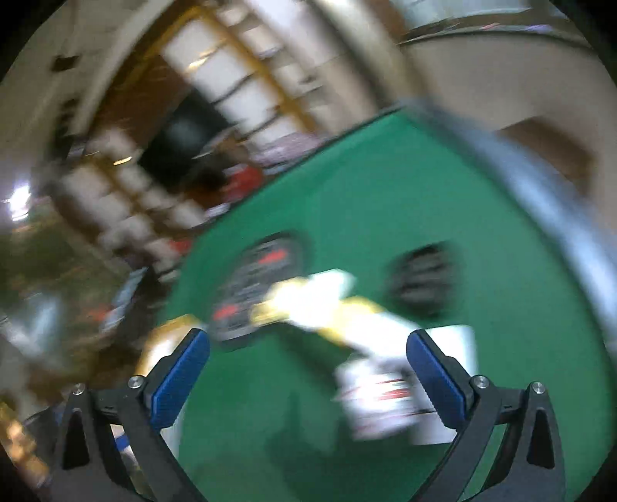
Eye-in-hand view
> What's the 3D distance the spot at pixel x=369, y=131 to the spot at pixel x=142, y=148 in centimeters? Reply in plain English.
Somewhere around 250.9 cm.
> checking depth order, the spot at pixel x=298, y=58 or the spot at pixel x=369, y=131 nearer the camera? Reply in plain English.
Looks like the spot at pixel x=369, y=131.
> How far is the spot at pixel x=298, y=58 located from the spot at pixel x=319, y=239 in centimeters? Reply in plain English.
roughly 200.1 cm
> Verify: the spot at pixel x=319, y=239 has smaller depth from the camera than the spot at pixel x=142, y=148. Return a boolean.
true
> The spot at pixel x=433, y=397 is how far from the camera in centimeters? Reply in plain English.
Estimated at 7.1 cm.
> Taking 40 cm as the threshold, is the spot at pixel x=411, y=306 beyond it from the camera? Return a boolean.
false
